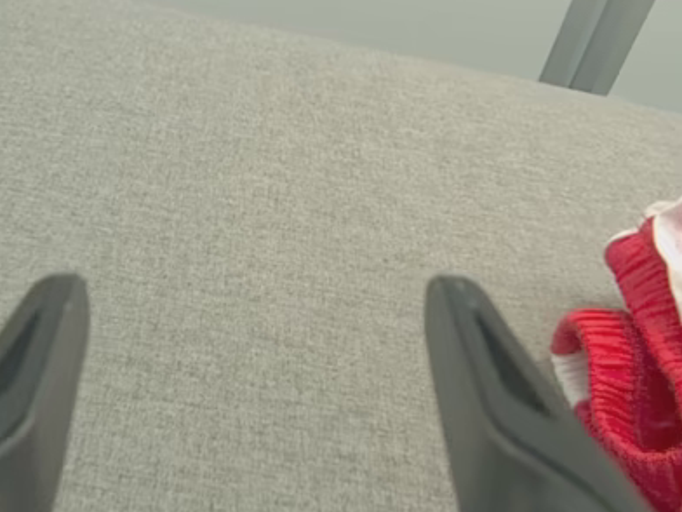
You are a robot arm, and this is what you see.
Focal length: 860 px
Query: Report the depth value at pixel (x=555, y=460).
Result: 3.1 in
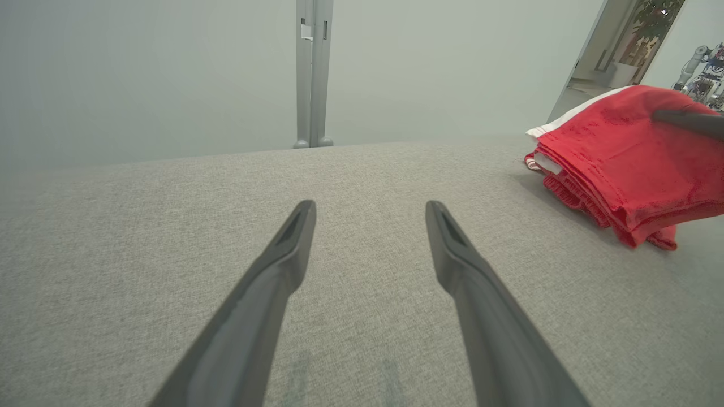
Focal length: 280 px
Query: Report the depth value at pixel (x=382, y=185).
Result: 11.8 in
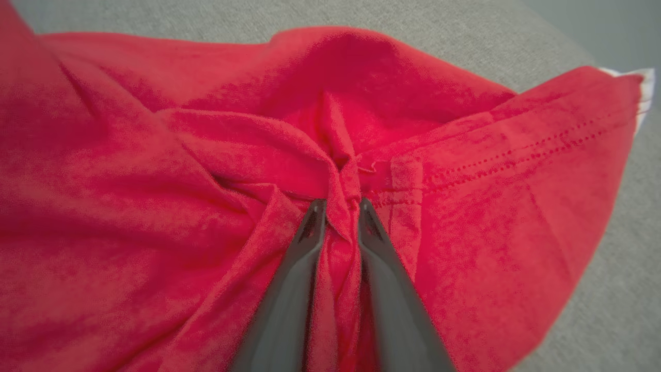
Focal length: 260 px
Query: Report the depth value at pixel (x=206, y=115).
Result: 3.5 in
